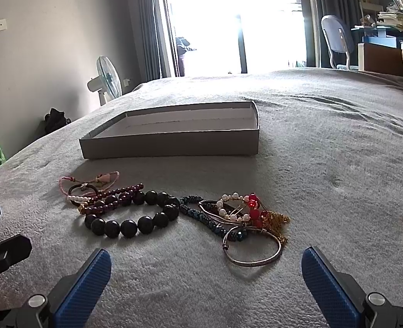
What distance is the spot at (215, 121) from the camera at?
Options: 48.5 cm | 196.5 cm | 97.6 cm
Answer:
48.5 cm
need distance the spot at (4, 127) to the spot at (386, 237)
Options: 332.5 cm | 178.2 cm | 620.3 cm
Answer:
178.2 cm
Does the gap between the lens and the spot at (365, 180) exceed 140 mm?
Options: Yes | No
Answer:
Yes
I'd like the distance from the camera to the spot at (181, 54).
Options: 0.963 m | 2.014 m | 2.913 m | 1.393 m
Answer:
2.913 m
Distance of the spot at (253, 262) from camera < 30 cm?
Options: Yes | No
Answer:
Yes
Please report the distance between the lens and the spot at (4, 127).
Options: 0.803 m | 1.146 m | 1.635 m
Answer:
1.146 m
